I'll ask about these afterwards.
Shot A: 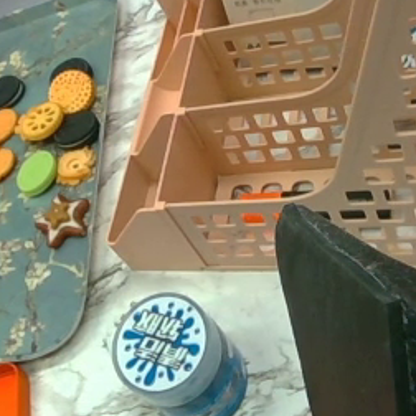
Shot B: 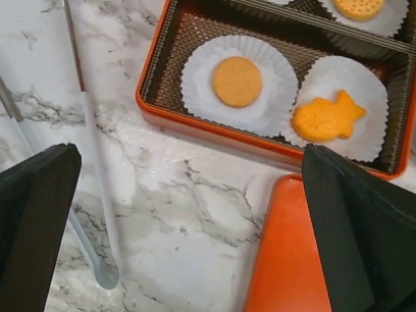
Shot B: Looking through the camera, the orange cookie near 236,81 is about thirty-three centimetres away.
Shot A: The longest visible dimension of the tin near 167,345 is nine centimetres.
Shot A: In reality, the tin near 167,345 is six centimetres wide.
